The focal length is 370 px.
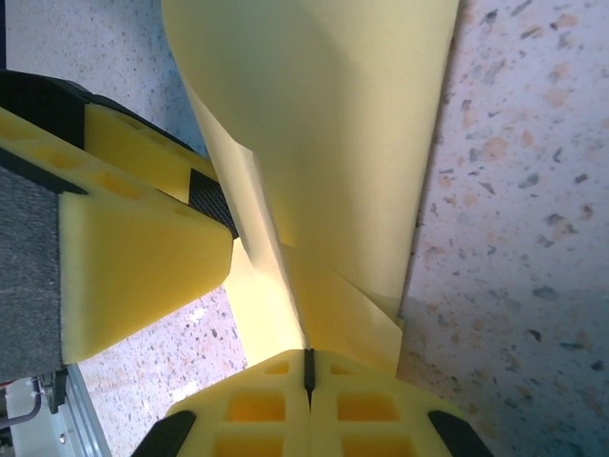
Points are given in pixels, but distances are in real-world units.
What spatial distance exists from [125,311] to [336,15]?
0.273 feet

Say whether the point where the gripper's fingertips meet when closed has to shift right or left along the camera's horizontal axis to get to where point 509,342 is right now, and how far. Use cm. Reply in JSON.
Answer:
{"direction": "right", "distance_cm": 3.8}

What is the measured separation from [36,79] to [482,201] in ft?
0.431

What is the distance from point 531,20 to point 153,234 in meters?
0.082

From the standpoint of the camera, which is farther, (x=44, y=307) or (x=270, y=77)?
(x=270, y=77)

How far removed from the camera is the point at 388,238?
0.088 m

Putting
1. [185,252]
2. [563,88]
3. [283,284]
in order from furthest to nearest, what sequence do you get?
[283,284] → [185,252] → [563,88]

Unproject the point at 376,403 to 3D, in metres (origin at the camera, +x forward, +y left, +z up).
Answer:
(0.069, -0.013, -0.032)

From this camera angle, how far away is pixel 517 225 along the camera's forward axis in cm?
7.0

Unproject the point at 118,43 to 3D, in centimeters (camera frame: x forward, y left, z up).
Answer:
(20.5, 10.4, 10.5)

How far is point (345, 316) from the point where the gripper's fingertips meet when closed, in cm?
1.6

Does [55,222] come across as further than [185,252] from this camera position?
No

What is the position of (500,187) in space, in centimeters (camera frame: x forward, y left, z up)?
(7.1, -3.7, 0.9)

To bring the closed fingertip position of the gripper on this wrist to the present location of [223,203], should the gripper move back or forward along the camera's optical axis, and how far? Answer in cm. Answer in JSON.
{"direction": "forward", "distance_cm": 3.4}

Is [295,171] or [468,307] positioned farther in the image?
[295,171]

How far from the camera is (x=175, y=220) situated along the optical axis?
8.0 cm

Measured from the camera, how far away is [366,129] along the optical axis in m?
0.088

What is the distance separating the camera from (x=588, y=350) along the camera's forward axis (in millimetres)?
63

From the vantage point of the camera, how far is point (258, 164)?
0.101m

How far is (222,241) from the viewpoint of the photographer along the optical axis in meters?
0.092

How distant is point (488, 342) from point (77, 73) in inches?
12.21

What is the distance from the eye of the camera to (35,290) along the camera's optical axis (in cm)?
6.8

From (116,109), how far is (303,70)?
0.239ft

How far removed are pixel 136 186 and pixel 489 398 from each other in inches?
3.49

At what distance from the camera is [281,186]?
0.107 m

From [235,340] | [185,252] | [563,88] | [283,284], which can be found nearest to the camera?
[563,88]

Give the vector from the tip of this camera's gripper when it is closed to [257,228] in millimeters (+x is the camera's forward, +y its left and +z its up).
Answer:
(12, 15, 36)
